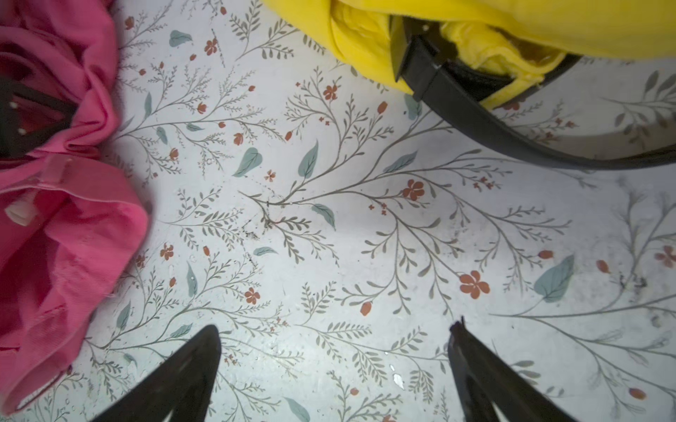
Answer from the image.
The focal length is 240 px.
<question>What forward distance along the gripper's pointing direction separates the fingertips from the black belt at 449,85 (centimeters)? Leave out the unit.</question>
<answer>9.4</answer>
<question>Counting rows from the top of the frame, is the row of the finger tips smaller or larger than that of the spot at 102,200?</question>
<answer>larger</answer>
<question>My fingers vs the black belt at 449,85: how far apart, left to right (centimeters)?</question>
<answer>right: 6.7</answer>
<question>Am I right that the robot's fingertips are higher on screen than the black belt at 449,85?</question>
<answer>no</answer>
